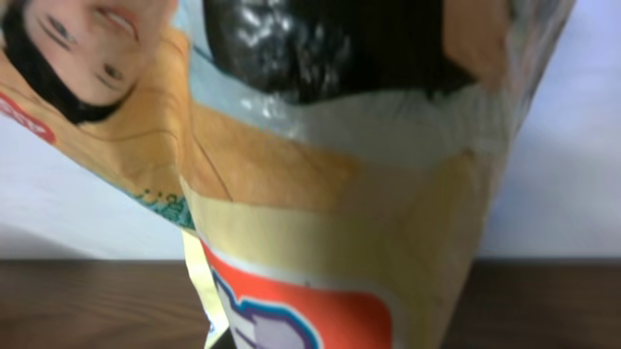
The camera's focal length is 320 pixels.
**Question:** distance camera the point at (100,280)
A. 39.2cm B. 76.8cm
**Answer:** A

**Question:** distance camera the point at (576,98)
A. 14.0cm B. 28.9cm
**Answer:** A

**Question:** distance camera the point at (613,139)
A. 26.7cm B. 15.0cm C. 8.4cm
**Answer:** B

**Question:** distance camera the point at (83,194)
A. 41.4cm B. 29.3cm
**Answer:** B

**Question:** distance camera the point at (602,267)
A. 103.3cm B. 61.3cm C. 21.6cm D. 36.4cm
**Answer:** C

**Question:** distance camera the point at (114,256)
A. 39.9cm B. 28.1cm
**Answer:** A

